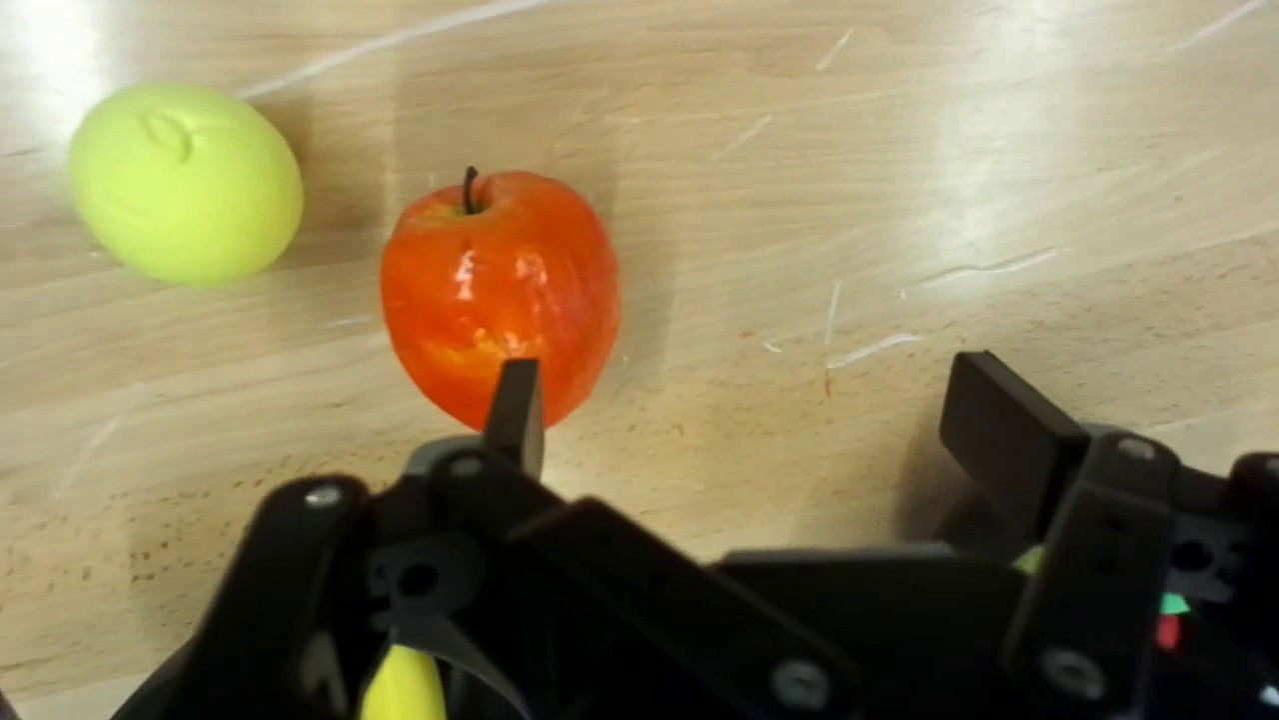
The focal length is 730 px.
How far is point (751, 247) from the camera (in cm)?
28.9
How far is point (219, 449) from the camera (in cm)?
28.9
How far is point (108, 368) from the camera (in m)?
0.272
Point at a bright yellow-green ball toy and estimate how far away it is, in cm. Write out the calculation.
Pixel: (184, 163)
Opposite edges: (186, 84), (186, 283)
Apparent size = 283 - 84 = 199 px
True size ≈ 5.7 cm
Distance from the camera = focal length * true size / apparent size = 730 * 5.7 / 199 = 20.9 cm
